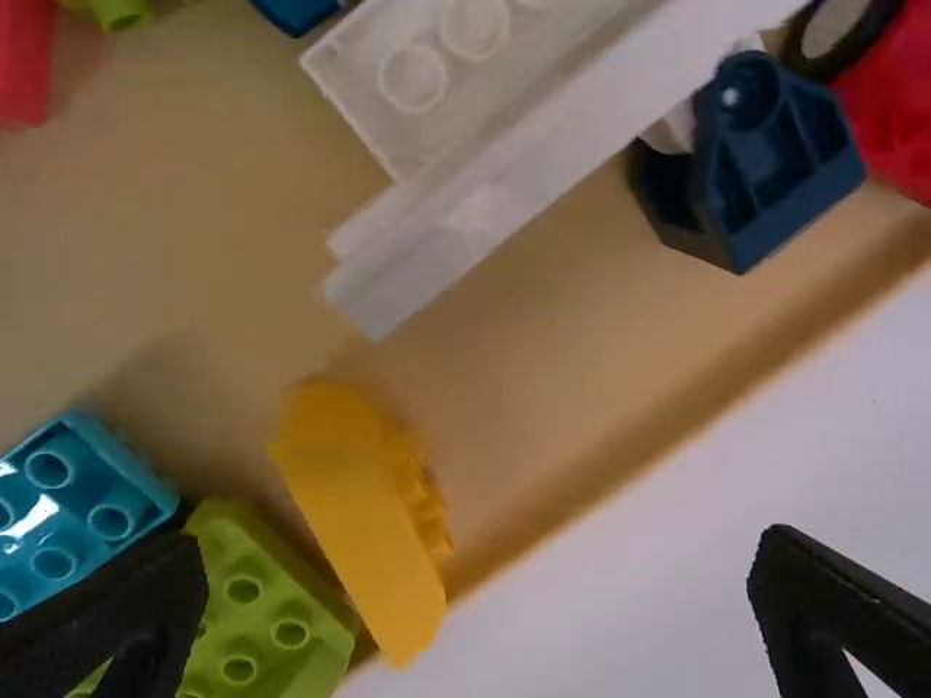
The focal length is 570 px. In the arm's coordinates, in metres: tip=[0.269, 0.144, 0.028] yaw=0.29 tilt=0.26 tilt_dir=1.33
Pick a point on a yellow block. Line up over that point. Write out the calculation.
Yellow block: at (351, 464)
Going straight down, the gripper lands at: (450, 434)
Gap right in the picture ≈ -0.023 m
Gap up in the picture ≈ 0.007 m (measured in the arm's xy plane; from this camera angle, the point appears below the landing spot)
Picture right, in the arm's axes = (cos(yaw), sin(yaw)) = (cos(0.29), sin(0.29)) = (0.958, 0.286)
Picture up, in the arm's axes = (-sin(yaw), cos(yaw)) = (-0.286, 0.958)
Move = gap right × picture right + gap up × picture up = -0.023 × (0.958, 0.286) + 0.007 × (-0.286, 0.958) = (-0.024, 0.000) m
Goal = tip + move = (0.269, 0.144) + (-0.024, 0.000) = (0.245, 0.144) m
Distance to move = √((-0.024)² + 0.000²) = 0.024 m
Lined up to begin with (within 0.02 m)? 0.024 ≥ 0.02, so no
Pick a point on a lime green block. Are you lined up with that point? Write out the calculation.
Lime green block: at (277, 633)
Going straight down, the gripper lands at: (450, 434)
Gap right in the picture ≈ -0.045 m
Gap up in the picture ≈ -0.043 m
Picture right, in the arm's axes = (cos(yaw), sin(yaw)) = (cos(0.29), sin(0.29)) = (0.958, 0.286)
Picture up, in the arm's axes = (-sin(yaw), cos(yaw)) = (-0.286, 0.958)
Move = gap right × picture right + gap up × picture up = -0.045 × (0.958, 0.286) + (-0.043) × (-0.286, 0.958) = (-0.031, -0.054) m
Goal = tip + move = (0.269, 0.144) + (-0.031, -0.054) = (0.238, 0.090) m
Distance to move = √((-0.031)² + (-0.054)²) = 0.062 m
Lined up (within 0.02 m)? 0.062 ≥ 0.02, so no
